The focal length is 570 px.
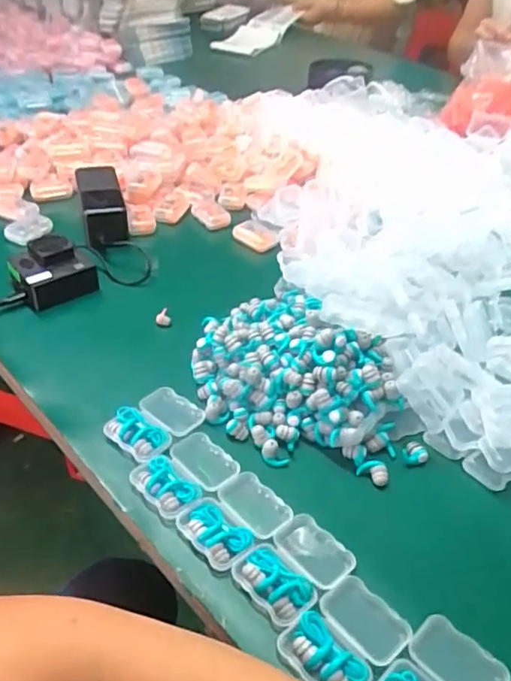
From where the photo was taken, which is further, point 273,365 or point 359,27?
point 359,27

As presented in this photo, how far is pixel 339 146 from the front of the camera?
868 millimetres

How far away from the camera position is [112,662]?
9.02 inches

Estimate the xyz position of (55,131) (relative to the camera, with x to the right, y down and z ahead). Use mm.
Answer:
(-323, -334, 931)

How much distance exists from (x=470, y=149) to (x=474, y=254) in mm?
210

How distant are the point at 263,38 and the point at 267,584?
1.395 metres

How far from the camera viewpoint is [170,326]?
0.604 m

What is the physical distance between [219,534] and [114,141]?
702 mm

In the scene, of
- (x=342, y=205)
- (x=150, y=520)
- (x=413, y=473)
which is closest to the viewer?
(x=150, y=520)

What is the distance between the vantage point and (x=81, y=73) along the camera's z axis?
1.135 m

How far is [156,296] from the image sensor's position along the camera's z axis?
0.638m

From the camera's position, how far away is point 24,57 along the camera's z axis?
1.258 metres

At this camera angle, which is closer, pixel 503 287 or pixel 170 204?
pixel 503 287

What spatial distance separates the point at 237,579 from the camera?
0.380 m

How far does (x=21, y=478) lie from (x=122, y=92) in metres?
0.883

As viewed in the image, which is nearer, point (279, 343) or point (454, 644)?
point (454, 644)

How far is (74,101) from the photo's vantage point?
103.0 cm

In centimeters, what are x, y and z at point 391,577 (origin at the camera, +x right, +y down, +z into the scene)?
(10.5, 18.4, 43.7)

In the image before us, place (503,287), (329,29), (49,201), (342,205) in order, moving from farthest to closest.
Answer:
1. (329,29)
2. (49,201)
3. (342,205)
4. (503,287)

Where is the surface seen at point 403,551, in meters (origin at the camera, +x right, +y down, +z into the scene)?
(0.116, 0.166, 0.447)

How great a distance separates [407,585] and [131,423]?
0.255m

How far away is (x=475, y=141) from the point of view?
2.836 ft

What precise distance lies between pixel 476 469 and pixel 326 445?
0.126 metres
